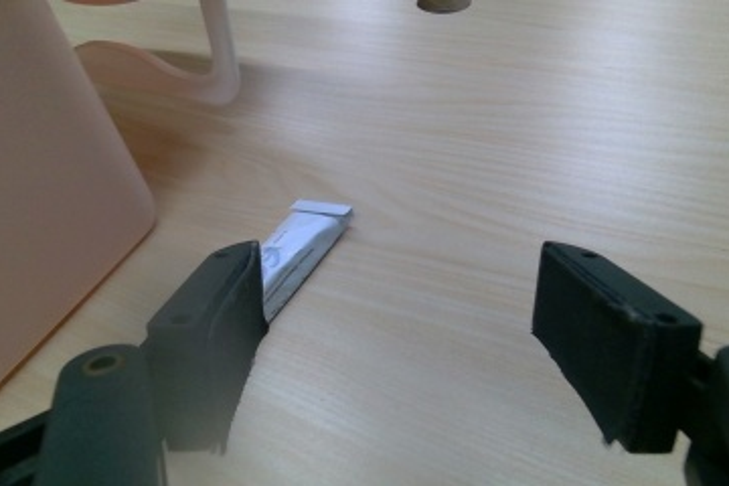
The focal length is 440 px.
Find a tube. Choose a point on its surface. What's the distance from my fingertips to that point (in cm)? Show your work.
Where the fingertips would meet: at (394, 276), depth ≈ 11.2 cm
Tube: at (300, 252), depth ≈ 19.8 cm
Ahead = object depth - fingertip depth = 19.8 - 11.2 = 8.6 cm
Right of the fingertips ≈ -3.5 cm
Down from the fingertips ≈ -0.5 cm
Total distance = √(ahead² + right² + down²) = √(8.6² + (-3.5)² + (-0.5)²) = 9.3 cm
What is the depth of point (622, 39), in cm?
31.2
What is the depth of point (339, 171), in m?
0.25
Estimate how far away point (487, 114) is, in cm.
27.1
